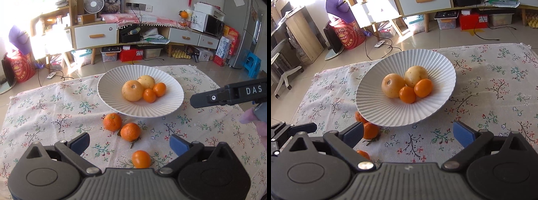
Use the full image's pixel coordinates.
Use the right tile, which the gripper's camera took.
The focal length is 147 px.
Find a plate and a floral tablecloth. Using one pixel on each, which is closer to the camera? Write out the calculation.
Plate: at (429, 112), depth ~ 22.7 cm
Floral tablecloth: at (498, 93), depth ~ 25.0 cm
Compare the depths: 22.7 < 25.0
Closer to the camera: plate
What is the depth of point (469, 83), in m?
0.288
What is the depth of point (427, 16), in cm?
103.4
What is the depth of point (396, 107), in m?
0.286
